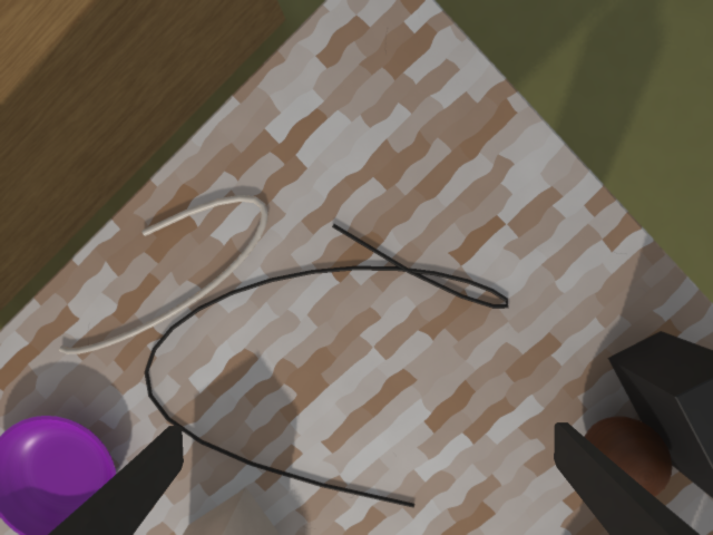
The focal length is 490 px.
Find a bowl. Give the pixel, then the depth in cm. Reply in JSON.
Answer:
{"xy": [49, 472], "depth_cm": 39.5}

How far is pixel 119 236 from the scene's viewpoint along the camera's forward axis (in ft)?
1.25

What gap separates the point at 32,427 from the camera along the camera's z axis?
383 mm

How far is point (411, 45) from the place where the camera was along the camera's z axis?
35.9 cm

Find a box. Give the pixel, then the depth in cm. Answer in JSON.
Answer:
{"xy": [673, 399], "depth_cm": 29.2}

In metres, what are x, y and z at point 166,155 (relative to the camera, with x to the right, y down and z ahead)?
(-0.404, -0.238, 1.045)

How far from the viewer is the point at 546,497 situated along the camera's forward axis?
38.4cm

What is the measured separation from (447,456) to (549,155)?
9.53 inches

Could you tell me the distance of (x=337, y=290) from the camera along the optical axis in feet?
1.24

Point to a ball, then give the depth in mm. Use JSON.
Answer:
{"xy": [634, 450], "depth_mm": 326}

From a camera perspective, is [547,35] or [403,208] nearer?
[403,208]

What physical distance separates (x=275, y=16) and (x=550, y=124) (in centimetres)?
59.4

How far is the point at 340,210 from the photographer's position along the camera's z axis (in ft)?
1.22

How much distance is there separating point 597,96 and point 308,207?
0.87 meters

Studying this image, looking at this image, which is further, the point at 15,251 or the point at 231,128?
the point at 15,251

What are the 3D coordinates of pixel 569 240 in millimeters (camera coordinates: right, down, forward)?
(159, -20, 366)

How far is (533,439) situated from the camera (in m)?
0.38

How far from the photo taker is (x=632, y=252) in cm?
36.5

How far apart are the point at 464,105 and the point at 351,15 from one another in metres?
0.10

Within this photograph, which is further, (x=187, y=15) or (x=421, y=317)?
(x=187, y=15)
